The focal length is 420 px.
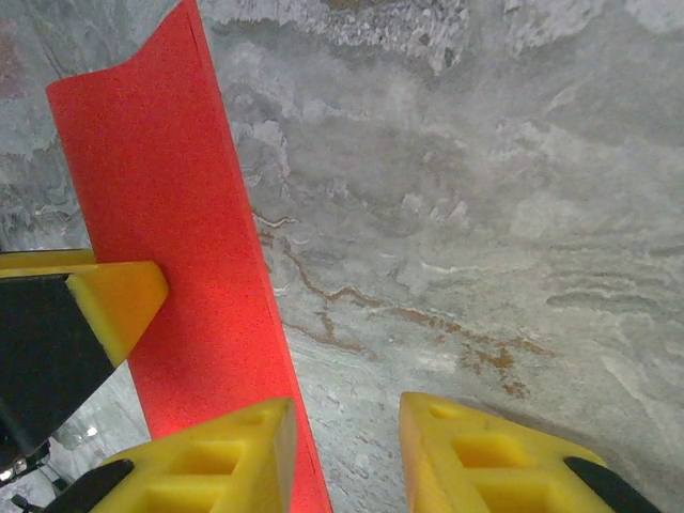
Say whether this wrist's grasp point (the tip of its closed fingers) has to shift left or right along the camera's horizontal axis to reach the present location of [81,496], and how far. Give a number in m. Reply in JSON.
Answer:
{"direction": "left", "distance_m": 0.036}

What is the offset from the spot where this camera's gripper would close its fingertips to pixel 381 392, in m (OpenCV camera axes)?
(0.009, 0.003, 0.023)

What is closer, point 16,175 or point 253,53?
point 253,53

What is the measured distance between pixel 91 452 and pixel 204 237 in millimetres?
327

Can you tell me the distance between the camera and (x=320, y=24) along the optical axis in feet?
0.329

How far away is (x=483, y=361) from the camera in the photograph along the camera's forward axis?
9.4cm

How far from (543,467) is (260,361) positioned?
0.107 metres

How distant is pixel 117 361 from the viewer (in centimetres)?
14.1

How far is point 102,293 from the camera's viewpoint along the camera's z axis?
0.138m

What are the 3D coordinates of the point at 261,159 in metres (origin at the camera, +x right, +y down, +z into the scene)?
(-0.025, -0.029, 0.126)

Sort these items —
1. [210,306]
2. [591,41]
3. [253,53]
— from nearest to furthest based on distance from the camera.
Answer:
[591,41], [253,53], [210,306]

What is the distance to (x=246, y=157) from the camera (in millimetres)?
130

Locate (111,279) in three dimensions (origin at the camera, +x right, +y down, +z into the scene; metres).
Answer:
(-0.080, 0.008, 0.143)

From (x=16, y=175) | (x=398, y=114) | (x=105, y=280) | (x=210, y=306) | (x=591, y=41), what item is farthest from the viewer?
(x=16, y=175)

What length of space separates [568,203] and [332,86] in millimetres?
60

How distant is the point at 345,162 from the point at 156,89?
9.1 centimetres

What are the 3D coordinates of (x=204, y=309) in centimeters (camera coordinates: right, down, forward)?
(-5.5, 2.1, 16.4)

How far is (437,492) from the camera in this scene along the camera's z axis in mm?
61

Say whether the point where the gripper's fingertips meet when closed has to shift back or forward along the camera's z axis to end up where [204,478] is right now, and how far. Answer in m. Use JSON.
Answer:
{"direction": "back", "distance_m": 0.034}

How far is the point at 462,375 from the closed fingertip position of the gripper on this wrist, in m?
0.028

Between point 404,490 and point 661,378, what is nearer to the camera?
point 661,378

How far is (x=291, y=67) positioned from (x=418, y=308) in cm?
7.1

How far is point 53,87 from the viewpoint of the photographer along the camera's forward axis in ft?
0.686

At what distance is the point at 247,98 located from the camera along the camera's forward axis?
0.123 meters

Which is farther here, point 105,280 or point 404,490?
point 105,280

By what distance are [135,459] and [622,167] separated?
9.2cm

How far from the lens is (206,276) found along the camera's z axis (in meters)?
0.158
